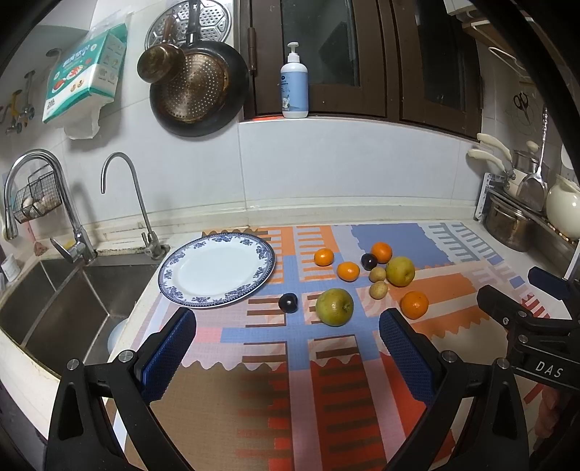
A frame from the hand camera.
Say the depth of point column 317, row 237. Use centimetres.
Answer:
About 47.3 centimetres.
Verify: point column 238, row 374 has smaller depth from the camera than point column 262, row 322. Write 1 for yes and 0 for no.
Answer:
1
Estimate depth: point column 381, row 150. Use centimetres.
Answer:
It's roughly 45.7 centimetres from the lens.
Which of these two is further from the camera: point column 262, row 300, point column 381, row 415?
Answer:
Point column 262, row 300, by depth.
